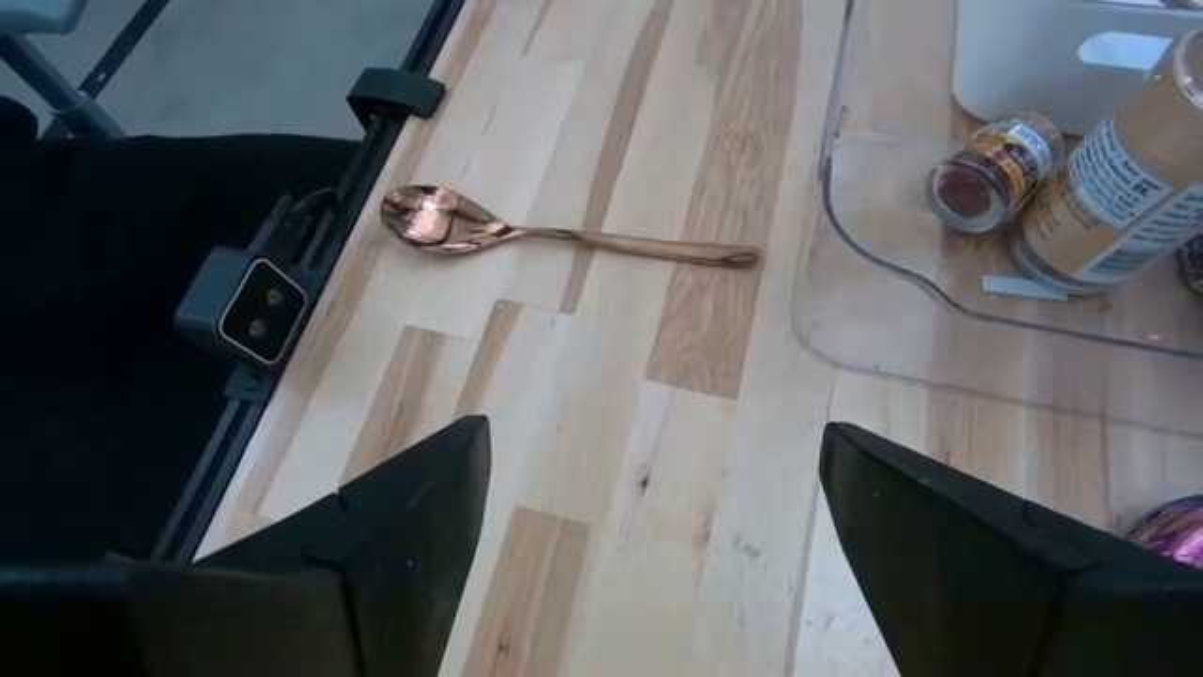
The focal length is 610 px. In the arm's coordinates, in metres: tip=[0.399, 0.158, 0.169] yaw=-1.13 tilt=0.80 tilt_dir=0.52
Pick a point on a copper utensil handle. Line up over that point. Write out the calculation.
Copper utensil handle: pixel (690, 252)
Where the gripper would land: (659, 555)
Gap right in the picture ≈ 0.022 m
Gap up in the picture ≈ 0.155 m
Picture right, in the arm's axes = (cos(yaw), sin(yaw)) = (cos(-1.13), sin(-1.13)) = (0.427, -0.904)
Picture up, in the arm's axes = (-sin(yaw), cos(yaw)) = (0.904, 0.427)
Move = gap right · picture right + gap up · picture up = 0.022 · (0.427, -0.904) + 0.155 · (0.904, 0.427) = (0.150, 0.046) m
Target = tip + move = (0.399, 0.158) + (0.150, 0.046) = (0.549, 0.204) m
Distance to move = √(0.150² + 0.046²) = 0.157 m
Lined up before moving (within 0.02 m)? 0.157 ≥ 0.02, so no
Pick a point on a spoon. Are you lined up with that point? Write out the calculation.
Spoon: pixel (437, 219)
Where the gripper would land: (659, 555)
Gap right in the picture ≈ -0.114 m
Gap up in the picture ≈ 0.171 m
Picture right, in the arm's axes = (cos(yaw), sin(yaw)) = (cos(-1.13), sin(-1.13)) = (0.427, -0.904)
Picture up, in the arm's axes = (-sin(yaw), cos(yaw)) = (0.904, 0.427)
Move = gap right · picture right + gap up · picture up = -0.114 · (0.427, -0.904) + 0.171 · (0.904, 0.427) = (0.106, 0.176) m
Target = tip + move = (0.399, 0.158) + (0.106, 0.176) = (0.505, 0.334) m
Distance to move = √(0.106² + 0.176²) = 0.205 m
Lined up (within 0.02 m)? 0.205 ≥ 0.02, so no
